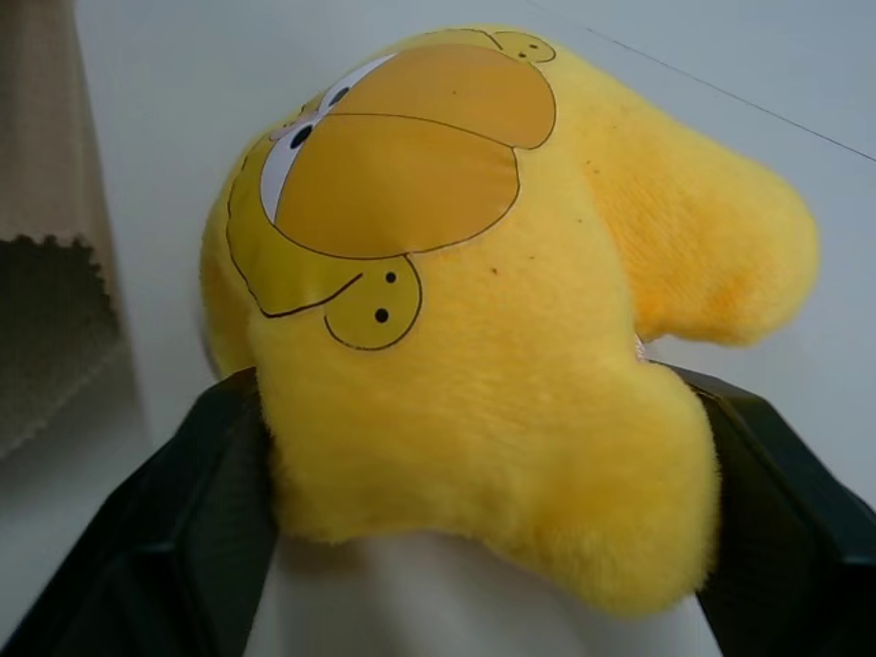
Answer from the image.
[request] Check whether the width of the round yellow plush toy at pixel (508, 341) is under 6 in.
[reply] yep
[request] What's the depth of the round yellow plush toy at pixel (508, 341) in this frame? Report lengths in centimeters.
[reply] 7.4 cm
